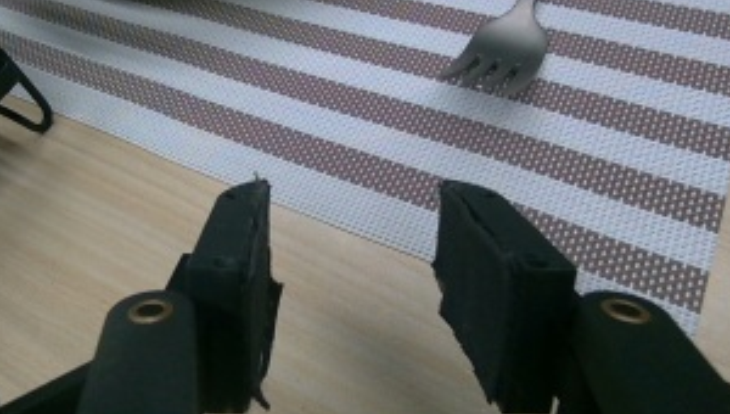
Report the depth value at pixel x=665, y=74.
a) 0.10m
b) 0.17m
b) 0.17m
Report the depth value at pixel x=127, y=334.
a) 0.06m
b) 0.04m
a) 0.06m
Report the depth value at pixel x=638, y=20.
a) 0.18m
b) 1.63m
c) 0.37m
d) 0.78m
a) 0.18m
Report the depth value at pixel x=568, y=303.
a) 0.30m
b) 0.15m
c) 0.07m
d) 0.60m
c) 0.07m
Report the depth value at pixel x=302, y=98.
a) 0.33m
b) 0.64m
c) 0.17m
c) 0.17m
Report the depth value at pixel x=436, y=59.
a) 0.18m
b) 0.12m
a) 0.18m
